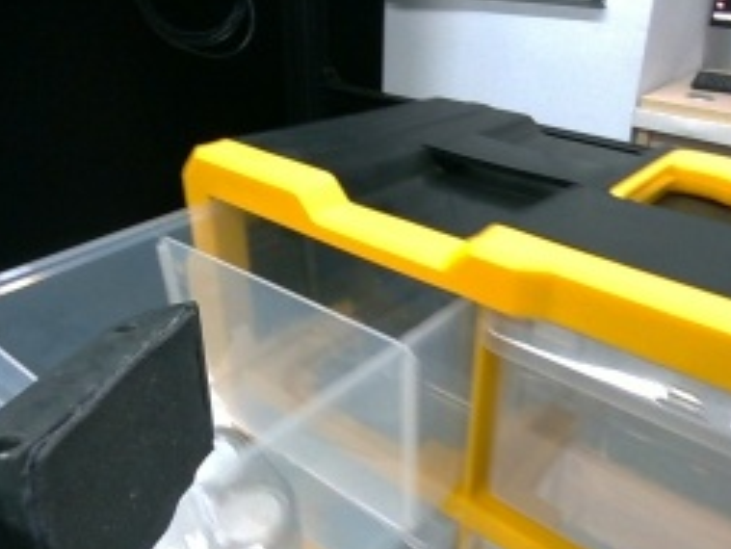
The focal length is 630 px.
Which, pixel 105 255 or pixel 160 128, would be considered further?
pixel 160 128

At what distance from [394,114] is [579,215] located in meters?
0.132

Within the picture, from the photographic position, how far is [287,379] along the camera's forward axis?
215 mm

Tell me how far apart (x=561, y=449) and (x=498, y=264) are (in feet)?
0.208

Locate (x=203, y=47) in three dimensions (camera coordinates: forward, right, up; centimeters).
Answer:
(135.3, -32.9, 46.9)

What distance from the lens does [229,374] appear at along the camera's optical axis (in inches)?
9.35

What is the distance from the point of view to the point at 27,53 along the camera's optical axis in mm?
1166

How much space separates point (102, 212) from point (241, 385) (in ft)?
4.061

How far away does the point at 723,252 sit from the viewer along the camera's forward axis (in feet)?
0.514

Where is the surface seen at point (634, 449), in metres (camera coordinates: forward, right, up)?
(0.163, 0.073, -0.048)

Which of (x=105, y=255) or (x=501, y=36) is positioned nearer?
(x=105, y=255)

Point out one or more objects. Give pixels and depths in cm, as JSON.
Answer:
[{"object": "open drawer", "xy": [50, 310], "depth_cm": 20.8}]

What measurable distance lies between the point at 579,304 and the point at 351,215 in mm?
80

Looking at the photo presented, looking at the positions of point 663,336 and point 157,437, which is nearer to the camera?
point 157,437

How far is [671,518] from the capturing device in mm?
163

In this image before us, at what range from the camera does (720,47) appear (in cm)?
152.5

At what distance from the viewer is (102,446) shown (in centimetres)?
7.3

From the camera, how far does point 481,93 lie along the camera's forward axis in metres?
1.405
